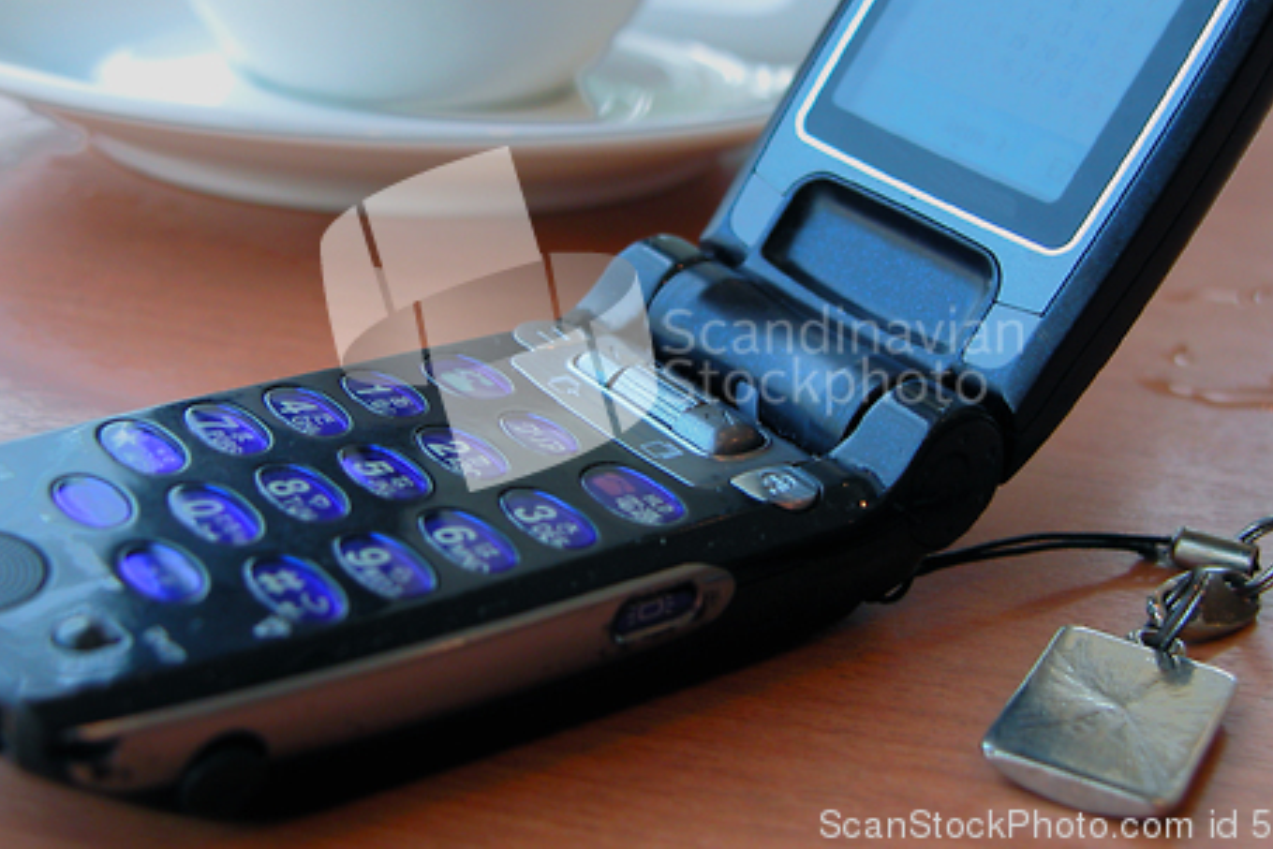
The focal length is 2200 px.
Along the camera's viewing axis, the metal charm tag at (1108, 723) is 0.164 m out.
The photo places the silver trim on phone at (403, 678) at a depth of 0.150 m.
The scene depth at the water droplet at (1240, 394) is 0.230 m.
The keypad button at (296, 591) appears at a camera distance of 0.154 m.
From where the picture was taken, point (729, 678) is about 0.171 m away.
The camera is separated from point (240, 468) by 0.171 m.
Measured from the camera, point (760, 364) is 0.196 m away.
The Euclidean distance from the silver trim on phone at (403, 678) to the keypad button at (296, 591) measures 0.010 m.
